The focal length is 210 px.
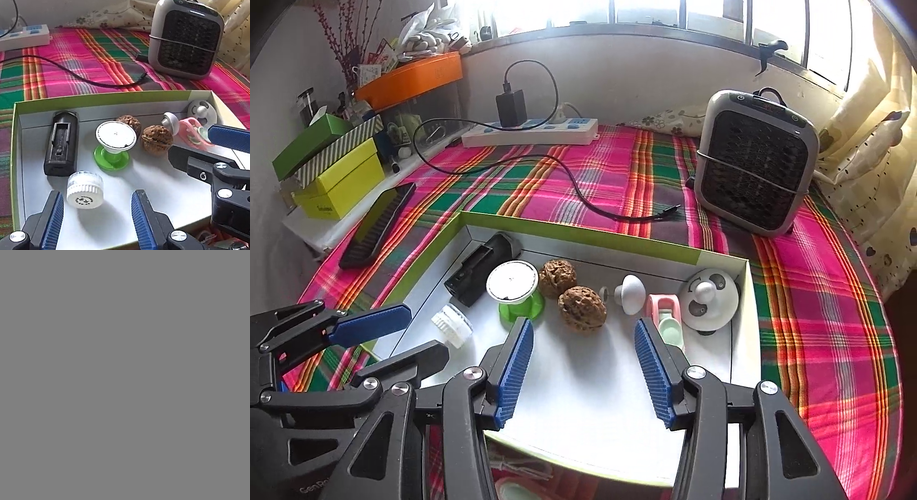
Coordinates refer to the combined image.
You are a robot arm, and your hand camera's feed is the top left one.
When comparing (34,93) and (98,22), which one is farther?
(98,22)

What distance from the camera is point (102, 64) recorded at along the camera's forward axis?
34.0cm

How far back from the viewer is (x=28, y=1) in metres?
0.428

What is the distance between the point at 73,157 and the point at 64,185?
2.5 cm

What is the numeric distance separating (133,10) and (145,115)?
37.2cm

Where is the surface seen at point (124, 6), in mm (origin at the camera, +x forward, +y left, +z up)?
(486, -7, 308)

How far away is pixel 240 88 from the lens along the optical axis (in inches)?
15.61

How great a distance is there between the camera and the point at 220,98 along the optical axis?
0.336 metres

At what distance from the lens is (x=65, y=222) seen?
0.141 metres

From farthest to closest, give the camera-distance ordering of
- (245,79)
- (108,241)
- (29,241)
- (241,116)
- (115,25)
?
(115,25) → (245,79) → (241,116) → (108,241) → (29,241)

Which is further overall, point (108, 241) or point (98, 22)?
point (98, 22)

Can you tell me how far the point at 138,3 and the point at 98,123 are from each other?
427mm

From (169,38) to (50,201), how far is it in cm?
29.2

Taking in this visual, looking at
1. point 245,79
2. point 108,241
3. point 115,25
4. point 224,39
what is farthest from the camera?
point 224,39

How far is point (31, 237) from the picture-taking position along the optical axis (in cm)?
7.0

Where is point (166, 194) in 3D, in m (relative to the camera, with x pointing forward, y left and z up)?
(0.177, -0.038, -0.060)

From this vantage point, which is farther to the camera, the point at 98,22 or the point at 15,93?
the point at 98,22

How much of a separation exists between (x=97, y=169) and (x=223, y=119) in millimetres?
171

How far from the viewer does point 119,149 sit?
0.538 feet

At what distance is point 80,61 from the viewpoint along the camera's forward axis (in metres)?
0.337

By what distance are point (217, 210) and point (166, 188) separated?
0.100m

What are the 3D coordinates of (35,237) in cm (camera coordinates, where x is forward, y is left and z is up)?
(7.0, 3.5, -4.5)

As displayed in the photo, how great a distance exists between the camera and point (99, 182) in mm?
147
